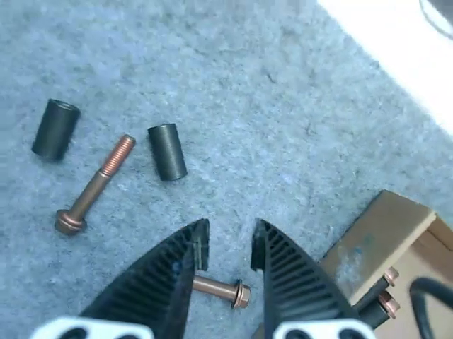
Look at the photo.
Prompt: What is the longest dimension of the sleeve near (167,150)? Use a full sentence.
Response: The physical length of the sleeve near (167,150) comes to roughly 1.4 inches.

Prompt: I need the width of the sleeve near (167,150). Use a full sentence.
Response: The sleeve near (167,150) has a width of 0.8 inches.

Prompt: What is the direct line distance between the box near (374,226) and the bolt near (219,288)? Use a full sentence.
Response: distance from the box near (374,226) to the bolt near (219,288) is roughly 4.4 inches

